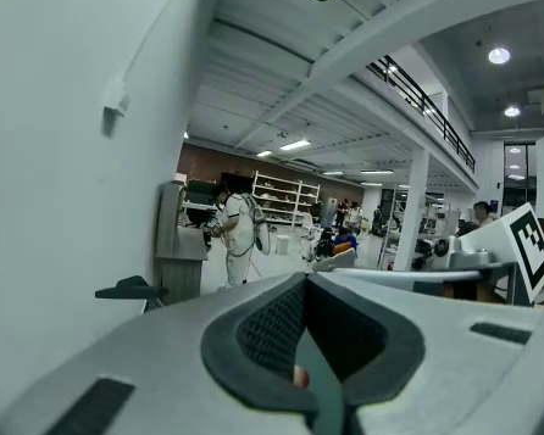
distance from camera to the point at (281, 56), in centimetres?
139.9 cm.
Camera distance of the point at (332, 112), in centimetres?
252.7 cm.
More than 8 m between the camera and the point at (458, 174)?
no
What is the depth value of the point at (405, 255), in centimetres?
Estimated at 268.0 cm.
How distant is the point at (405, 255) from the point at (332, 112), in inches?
They're about 108.3 in apart.
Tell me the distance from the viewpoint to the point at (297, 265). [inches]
It's 142.9 in away.
